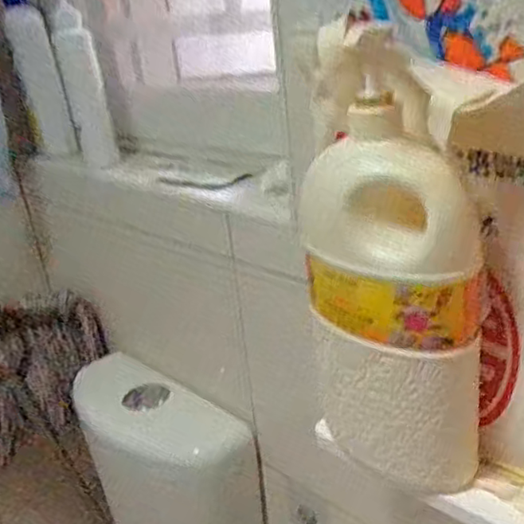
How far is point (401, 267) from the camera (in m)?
0.408
